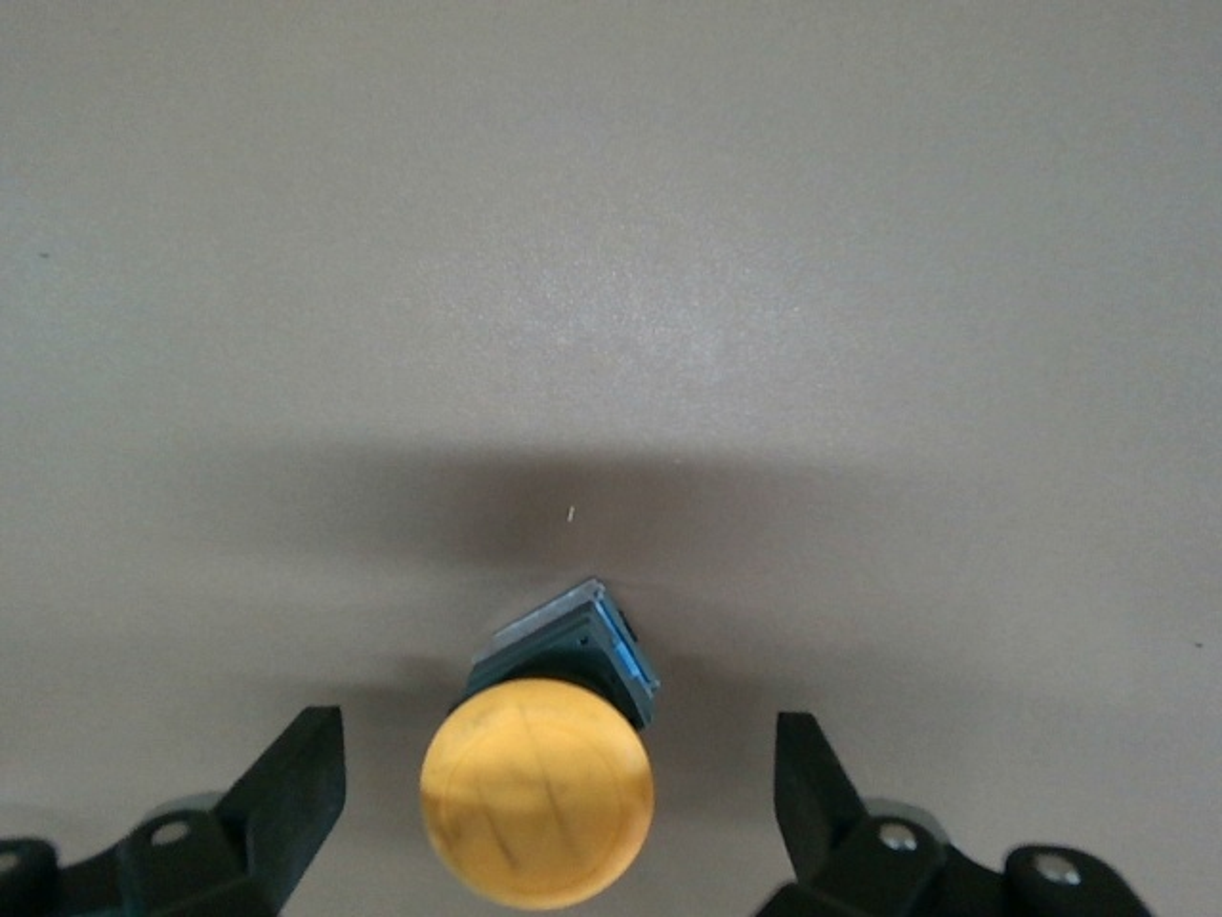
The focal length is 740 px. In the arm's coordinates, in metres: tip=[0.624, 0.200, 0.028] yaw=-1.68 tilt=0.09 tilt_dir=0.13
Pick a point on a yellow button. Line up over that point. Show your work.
Yellow button: pixel (539, 788)
Spot straight below the gripper: (567, 730)
Error right in the picture: about -0.001 m
Error up in the picture: about 0.010 m (measured parallel to the ground, though from here the point appears below the landing spot)
Picture right, in the arm's axes = (cos(yaw), sin(yaw)) = (cos(-1.68), sin(-1.68)) = (-0.109, -0.994)
Picture up, in the arm's axes = (-sin(yaw), cos(yaw)) = (0.994, -0.109)
Move = error right * picture right + error up * picture up = -0.001 * (-0.109, -0.994) + 0.010 * (0.994, -0.109) = (0.010, 0.000) m
Target = tip + move = (0.624, 0.200) + (0.010, 0.000) = (0.634, 0.200) m
Length of the move = sqrt(0.010^2 + 0.000^2) = 0.010 m
Already lined up (within 0.02 m)? 0.010 < 0.02, so yes
